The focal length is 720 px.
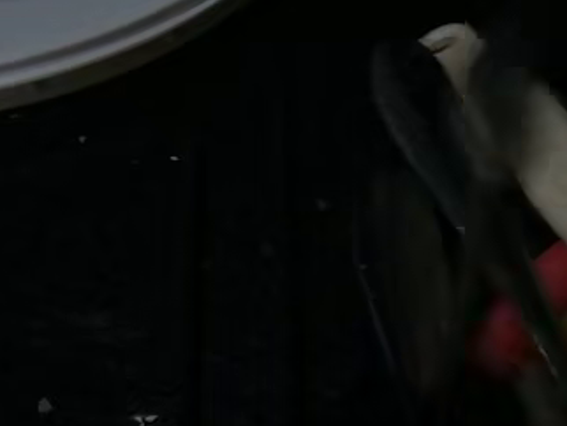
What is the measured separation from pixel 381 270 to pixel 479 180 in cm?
2.5

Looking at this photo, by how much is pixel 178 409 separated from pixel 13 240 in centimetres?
6.5

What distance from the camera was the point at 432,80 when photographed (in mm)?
138

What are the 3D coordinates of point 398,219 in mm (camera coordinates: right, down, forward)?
(20, 1, 125)

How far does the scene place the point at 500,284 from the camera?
106 mm

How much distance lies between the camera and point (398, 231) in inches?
4.87

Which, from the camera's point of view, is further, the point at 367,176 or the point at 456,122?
the point at 367,176

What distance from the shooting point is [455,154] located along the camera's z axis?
124 mm

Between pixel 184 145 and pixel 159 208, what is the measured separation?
21mm

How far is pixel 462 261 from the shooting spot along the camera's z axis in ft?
0.368

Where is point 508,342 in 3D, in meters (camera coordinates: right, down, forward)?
(0.033, 0.019, 0.101)

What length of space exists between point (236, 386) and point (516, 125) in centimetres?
7.6

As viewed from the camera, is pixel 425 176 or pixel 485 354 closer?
pixel 485 354

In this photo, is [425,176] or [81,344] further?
[81,344]

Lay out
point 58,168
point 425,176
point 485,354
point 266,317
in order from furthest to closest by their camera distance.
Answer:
point 58,168, point 266,317, point 425,176, point 485,354

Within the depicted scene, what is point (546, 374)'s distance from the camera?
0.318ft

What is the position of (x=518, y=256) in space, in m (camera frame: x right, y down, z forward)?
(0.036, 0.007, 0.108)

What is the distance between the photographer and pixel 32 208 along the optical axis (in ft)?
0.613

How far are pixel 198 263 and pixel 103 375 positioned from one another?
3.3cm

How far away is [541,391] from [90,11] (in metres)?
0.162

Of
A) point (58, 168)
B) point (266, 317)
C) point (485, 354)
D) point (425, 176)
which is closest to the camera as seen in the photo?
point (485, 354)

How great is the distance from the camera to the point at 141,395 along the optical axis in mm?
149

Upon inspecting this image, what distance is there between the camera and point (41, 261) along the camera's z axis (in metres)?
0.176
